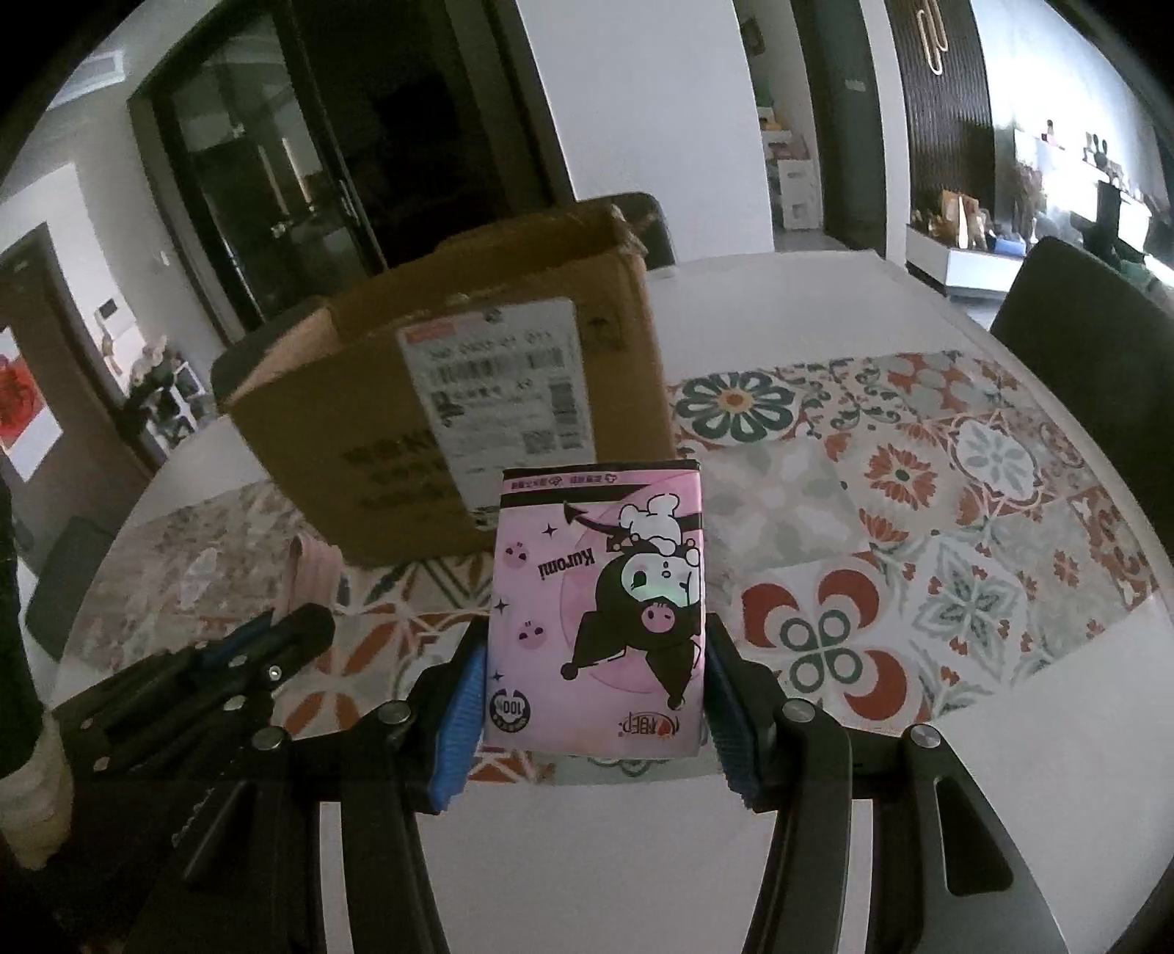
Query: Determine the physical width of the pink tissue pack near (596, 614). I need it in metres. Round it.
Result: approximately 0.05 m
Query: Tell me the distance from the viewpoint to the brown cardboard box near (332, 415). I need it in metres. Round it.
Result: approximately 0.19 m
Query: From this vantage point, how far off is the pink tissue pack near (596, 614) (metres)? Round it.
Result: approximately 0.10 m
